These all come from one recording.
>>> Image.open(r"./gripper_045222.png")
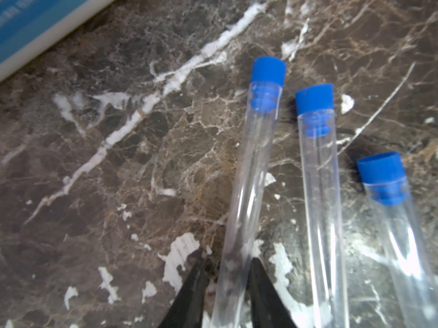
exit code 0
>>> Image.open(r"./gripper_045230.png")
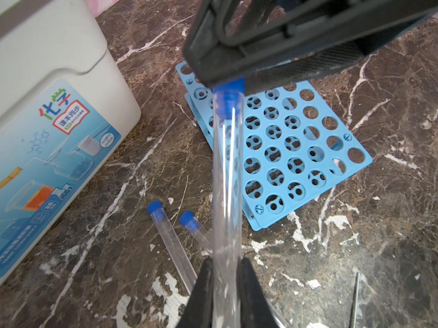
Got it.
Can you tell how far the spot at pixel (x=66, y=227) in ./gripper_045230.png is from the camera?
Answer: 22.9cm
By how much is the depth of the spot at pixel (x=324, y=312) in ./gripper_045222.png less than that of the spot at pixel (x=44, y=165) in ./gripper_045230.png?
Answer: 8.5cm
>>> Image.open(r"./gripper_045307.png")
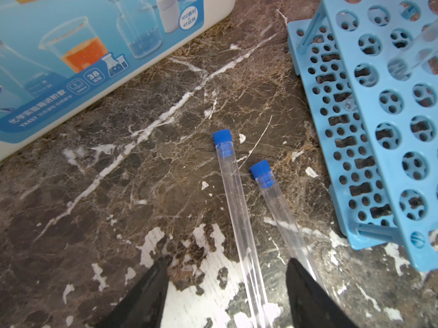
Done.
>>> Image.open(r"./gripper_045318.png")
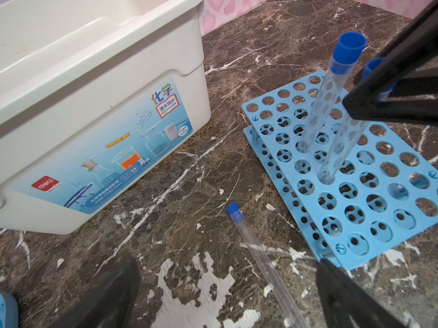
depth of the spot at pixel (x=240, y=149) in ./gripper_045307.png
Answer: 16.6cm
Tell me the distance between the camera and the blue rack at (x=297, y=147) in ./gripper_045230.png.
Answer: 19.9cm
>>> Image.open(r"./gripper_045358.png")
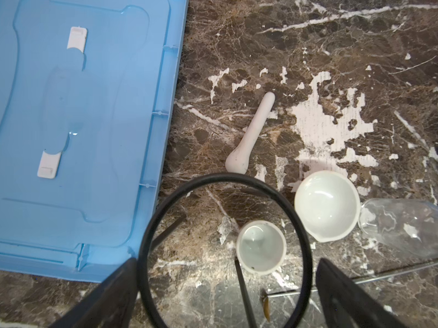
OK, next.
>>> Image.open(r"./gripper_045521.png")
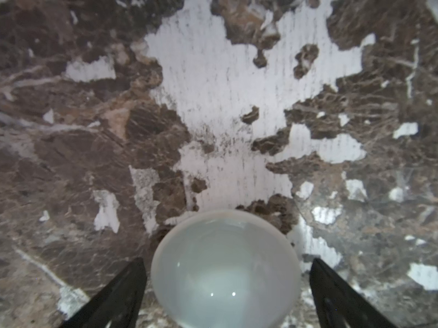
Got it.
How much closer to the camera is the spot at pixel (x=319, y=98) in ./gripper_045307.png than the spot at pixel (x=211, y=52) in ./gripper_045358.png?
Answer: 5.8cm
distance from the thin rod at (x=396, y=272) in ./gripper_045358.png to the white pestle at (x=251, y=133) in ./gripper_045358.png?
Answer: 21.3cm
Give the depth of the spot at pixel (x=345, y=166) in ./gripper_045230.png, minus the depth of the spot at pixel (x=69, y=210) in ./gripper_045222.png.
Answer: 6.4cm
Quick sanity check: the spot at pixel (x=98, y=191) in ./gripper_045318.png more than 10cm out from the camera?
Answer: Yes
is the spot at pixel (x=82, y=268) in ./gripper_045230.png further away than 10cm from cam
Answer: Yes
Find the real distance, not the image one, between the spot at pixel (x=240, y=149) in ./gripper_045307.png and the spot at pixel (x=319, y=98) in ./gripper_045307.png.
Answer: 8.5cm
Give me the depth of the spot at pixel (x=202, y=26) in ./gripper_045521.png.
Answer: 8.2cm
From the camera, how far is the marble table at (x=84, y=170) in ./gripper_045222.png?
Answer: 10.6cm
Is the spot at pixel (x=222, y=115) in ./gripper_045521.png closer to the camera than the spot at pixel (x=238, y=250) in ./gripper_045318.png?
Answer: Yes
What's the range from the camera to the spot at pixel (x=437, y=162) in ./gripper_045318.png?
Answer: 22.4cm
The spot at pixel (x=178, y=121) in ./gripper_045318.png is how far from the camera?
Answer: 25.9cm
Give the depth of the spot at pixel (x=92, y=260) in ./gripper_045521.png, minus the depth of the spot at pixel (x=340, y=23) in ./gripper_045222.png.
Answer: 2.2cm
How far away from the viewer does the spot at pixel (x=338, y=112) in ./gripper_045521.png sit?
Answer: 8.5cm
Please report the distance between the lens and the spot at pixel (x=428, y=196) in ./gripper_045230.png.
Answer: 21.2cm
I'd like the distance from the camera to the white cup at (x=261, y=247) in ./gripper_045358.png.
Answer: 17.1cm
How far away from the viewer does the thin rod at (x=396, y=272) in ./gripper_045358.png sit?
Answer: 19.3cm
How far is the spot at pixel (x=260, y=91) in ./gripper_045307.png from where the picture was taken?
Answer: 17.6cm
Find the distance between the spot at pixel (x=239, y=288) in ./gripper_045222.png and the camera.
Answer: 9.3cm
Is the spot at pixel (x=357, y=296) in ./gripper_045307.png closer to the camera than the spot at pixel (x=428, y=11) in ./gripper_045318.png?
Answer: No
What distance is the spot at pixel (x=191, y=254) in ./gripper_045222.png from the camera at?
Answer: 10.0cm
